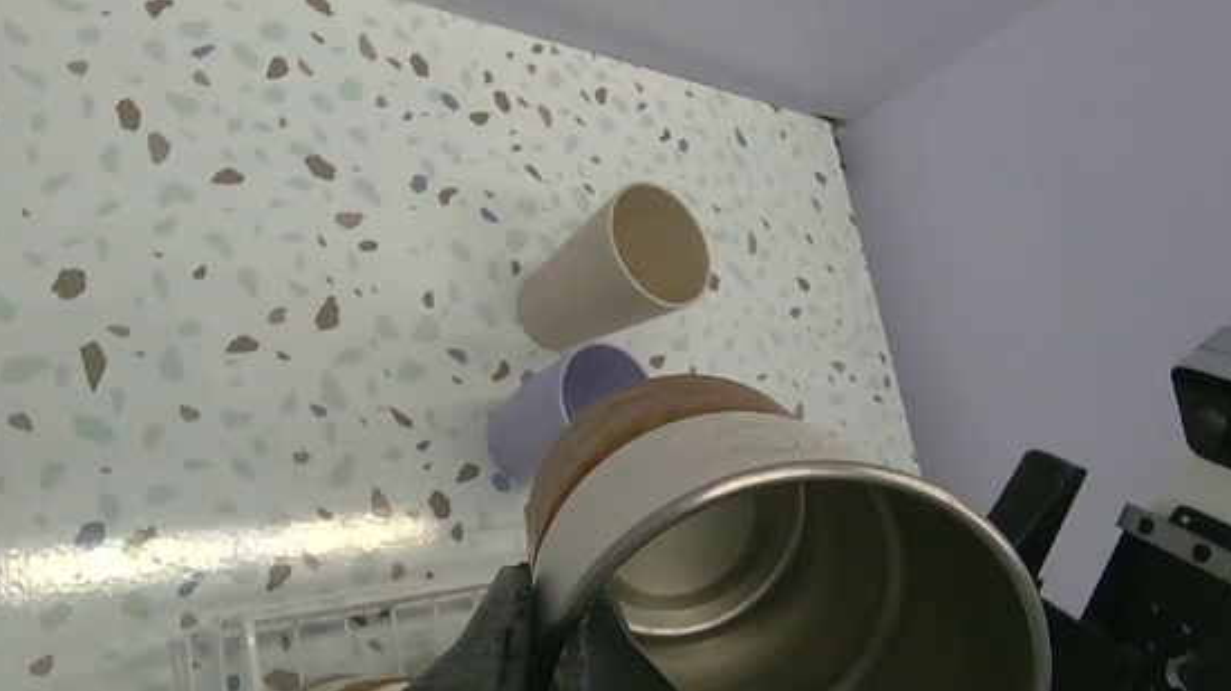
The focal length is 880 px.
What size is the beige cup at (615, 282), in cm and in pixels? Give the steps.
Real span ≈ 14.0 cm
Edges: (544, 347), (691, 215)
Span in pixels = √((691 - 544)² + (347 - 215)²) = 198 px
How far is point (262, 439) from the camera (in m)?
0.500
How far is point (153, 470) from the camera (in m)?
0.460
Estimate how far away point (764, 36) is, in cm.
82.1
